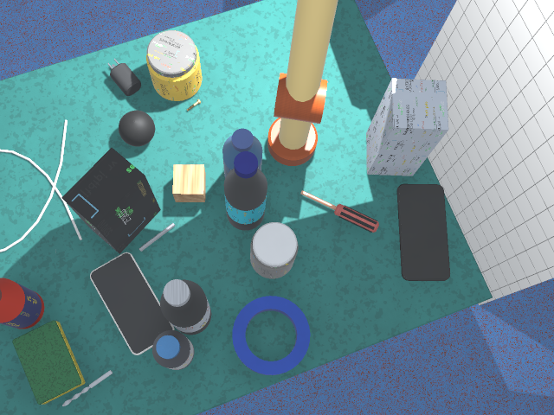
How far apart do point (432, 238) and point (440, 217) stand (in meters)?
0.037

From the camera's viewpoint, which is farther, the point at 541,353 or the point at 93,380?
the point at 541,353

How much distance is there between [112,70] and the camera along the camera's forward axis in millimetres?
1055

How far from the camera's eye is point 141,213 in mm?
960

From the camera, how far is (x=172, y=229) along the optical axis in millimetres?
1020

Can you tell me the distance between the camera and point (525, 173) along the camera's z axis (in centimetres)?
141.7

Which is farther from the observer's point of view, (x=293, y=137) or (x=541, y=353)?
(x=541, y=353)

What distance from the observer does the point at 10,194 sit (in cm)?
102.2

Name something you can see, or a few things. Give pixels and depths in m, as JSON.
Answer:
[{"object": "screwdriver", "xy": [349, 214], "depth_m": 1.020}, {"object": "charger", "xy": [125, 79], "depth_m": 1.050}]

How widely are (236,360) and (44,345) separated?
0.276 m

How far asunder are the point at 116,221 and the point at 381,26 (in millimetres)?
1513

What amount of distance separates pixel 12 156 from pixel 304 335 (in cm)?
53.8

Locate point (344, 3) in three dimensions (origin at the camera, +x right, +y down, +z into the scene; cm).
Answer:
(11.9, -35.6, 114.4)

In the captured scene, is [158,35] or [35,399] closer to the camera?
[35,399]

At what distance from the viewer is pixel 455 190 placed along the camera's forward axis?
1.798 metres

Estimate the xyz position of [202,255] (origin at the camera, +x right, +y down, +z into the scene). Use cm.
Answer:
(-11.6, 7.4, 101.1)

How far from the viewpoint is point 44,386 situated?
922mm

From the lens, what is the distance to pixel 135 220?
37.73 inches
